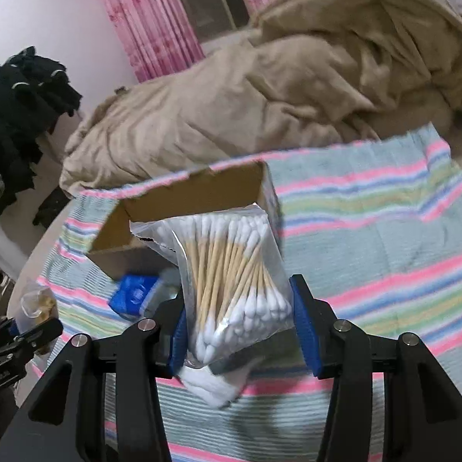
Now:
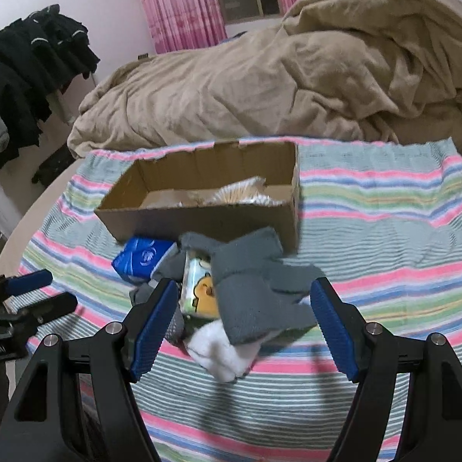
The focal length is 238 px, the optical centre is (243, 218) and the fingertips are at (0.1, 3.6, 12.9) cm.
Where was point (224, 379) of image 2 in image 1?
[218, 404]
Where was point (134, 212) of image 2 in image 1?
[123, 251]
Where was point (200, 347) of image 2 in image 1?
[191, 378]
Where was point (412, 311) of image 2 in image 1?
[405, 318]
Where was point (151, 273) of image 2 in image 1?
[141, 311]
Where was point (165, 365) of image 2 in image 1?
[164, 394]
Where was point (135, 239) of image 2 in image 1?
[128, 277]
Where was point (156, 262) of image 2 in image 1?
[143, 299]
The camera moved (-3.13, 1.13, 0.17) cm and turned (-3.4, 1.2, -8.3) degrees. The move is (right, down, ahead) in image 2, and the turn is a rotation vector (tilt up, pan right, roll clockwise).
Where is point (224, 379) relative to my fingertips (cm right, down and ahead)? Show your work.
Match in image 1: (218, 404)
Lens distortion: too large to triangulate
Estimated depth ≈ 15.9 cm
Right of the camera ≈ -1.5 cm
Down from the camera ≈ 12.9 cm
From the fingertips = (right, down, depth) - fingertips = (-1.5, 12.9, 15.9) - (0.1, 3.6, 12.9) = (-1.6, 9.3, 3.0) cm
Between the fingers? no
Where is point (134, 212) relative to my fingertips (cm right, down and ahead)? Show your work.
Match in image 1: (123, 251)
Lens distortion: too large to triangulate
Estimated depth ≈ 24.7 cm
Right of the camera ≈ -12.3 cm
Down from the camera ≈ -0.7 cm
From the fingertips = (right, down, depth) - fingertips = (-12.3, -0.7, 24.7) - (0.1, 3.6, 12.9) = (-12.4, -4.3, 11.8) cm
Between the fingers? no
